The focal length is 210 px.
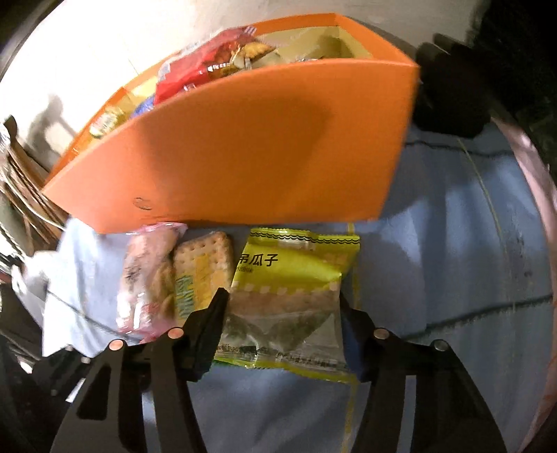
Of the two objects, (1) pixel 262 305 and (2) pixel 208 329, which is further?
(1) pixel 262 305

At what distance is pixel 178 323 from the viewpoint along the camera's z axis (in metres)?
0.130

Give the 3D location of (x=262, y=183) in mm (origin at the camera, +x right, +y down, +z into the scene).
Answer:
(-10, -30, 119)

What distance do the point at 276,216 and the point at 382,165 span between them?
0.078 m

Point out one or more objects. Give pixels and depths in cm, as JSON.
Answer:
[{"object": "orange box", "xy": [244, 153], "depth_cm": 10.0}]

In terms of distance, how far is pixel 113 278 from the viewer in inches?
7.40

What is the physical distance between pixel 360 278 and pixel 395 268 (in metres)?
0.027

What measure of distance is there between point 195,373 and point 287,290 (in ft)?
0.219

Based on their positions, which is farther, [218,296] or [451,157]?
[451,157]

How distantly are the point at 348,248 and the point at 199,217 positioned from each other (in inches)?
4.31

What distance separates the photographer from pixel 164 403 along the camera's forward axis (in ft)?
0.138

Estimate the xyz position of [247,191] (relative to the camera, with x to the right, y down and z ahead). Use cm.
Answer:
(-2.0, -2.7, 12.6)

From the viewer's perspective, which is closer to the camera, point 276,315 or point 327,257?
point 276,315

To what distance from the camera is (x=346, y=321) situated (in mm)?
91

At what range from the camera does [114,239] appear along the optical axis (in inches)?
8.34

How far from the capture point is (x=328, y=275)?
117 mm

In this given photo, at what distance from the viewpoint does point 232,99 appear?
0.073 m

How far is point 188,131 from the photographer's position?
0.087 metres
